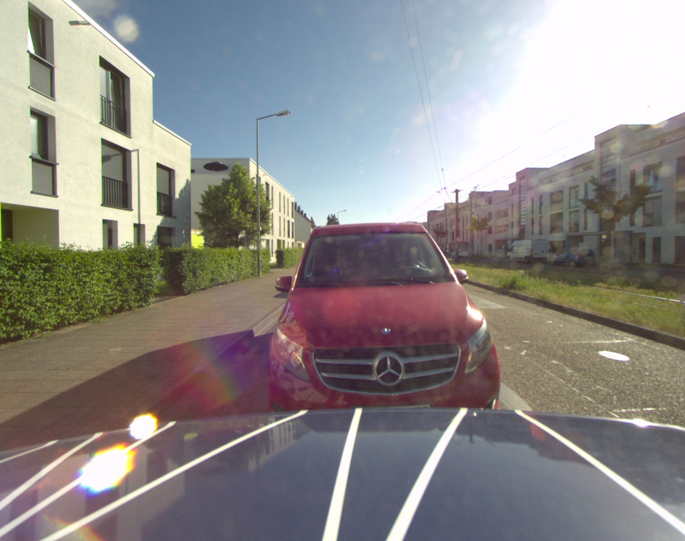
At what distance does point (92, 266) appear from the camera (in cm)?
639

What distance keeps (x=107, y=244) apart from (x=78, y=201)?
6.15ft

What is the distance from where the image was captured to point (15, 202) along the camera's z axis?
27.9 ft

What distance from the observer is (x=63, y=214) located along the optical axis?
981cm

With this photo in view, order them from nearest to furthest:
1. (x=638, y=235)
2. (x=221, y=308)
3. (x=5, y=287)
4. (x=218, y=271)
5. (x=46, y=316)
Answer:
(x=5, y=287) < (x=46, y=316) < (x=221, y=308) < (x=218, y=271) < (x=638, y=235)

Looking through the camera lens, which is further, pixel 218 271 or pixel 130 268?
pixel 218 271

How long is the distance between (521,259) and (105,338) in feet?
115

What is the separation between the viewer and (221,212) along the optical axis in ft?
54.1

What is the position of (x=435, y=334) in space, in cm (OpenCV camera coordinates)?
(71, 48, 233)

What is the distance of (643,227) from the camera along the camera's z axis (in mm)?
25670

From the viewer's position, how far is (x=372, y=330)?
94.3 inches

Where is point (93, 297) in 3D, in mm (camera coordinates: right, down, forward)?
(-4854, 508, 6437)

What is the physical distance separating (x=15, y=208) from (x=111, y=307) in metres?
4.42

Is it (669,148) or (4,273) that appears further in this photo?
(669,148)

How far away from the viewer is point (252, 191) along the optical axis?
1710 centimetres

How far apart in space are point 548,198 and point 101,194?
45177mm

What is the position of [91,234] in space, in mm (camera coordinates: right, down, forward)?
(-8320, -1226, 10832)

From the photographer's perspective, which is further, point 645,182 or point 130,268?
point 645,182

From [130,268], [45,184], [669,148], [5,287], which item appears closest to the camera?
[5,287]

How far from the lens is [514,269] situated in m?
21.4

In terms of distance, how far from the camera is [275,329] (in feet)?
9.04

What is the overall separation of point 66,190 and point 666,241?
123 feet

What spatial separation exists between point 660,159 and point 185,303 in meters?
35.6
